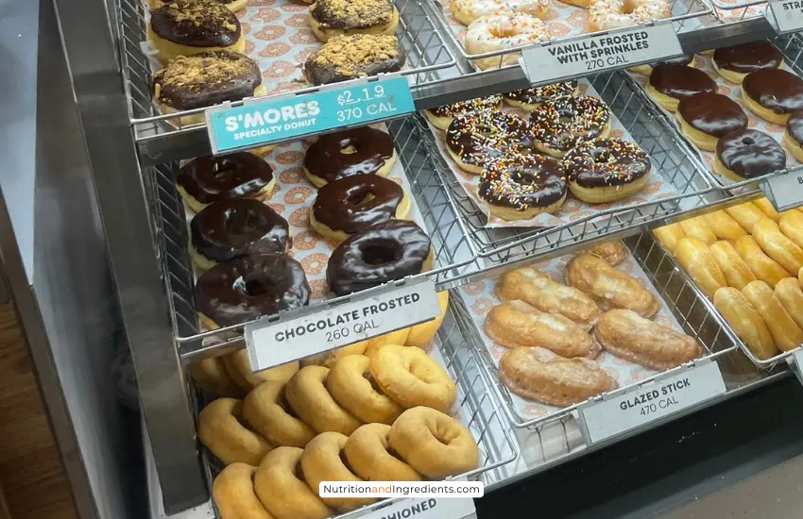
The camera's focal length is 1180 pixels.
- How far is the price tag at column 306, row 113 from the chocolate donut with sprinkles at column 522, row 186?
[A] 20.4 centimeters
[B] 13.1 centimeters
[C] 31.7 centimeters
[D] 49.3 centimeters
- C
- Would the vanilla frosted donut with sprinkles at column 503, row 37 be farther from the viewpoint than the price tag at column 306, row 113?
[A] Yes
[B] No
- A
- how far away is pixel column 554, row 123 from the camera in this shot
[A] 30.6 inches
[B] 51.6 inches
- B
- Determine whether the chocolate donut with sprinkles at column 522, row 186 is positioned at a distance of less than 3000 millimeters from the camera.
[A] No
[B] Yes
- B
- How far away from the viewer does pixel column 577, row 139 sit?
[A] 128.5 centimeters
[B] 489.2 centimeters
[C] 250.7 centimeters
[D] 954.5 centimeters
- A
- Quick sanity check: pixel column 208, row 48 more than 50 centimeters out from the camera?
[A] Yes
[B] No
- A
